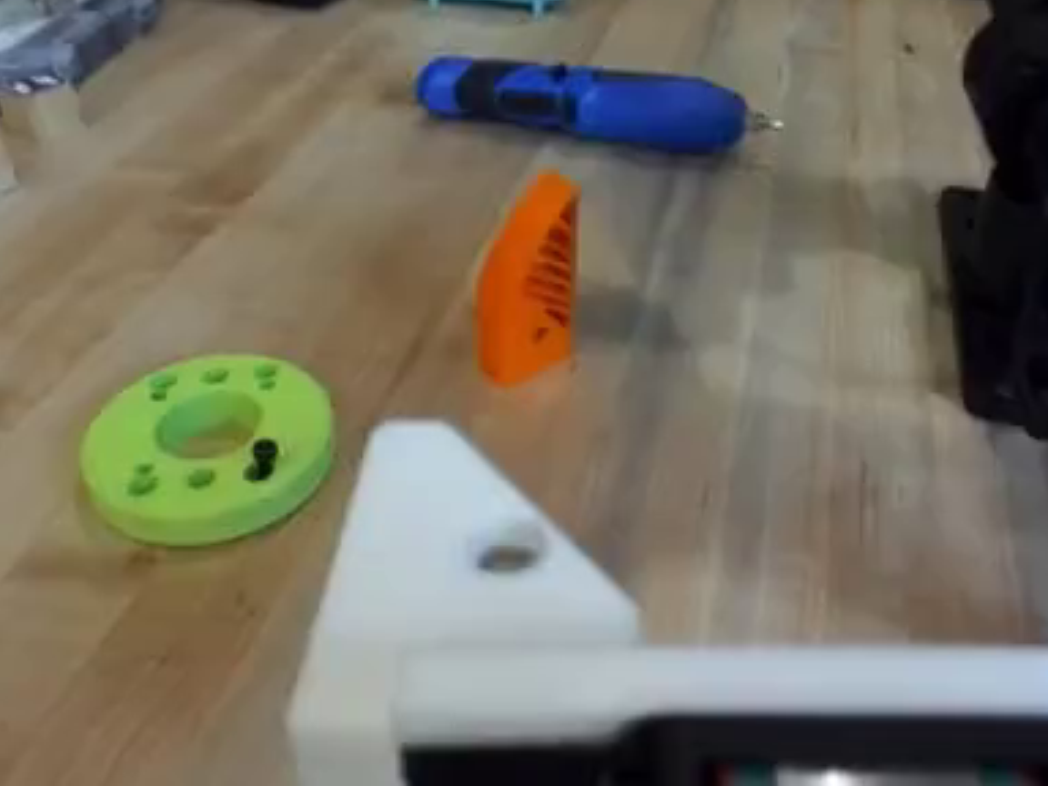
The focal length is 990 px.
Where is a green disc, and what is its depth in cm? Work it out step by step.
Pixel: (206, 443)
Endpoints: (83, 450), (331, 450)
Apparent size = 331 − 83 = 248 px
Physical size ≈ 8.8 cm
Depth = focal length × physical size / apparent size = 990 × 8.8 / 248 = 35.1 cm
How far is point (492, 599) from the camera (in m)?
0.11
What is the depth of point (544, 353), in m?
0.44
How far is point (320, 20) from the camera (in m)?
0.76
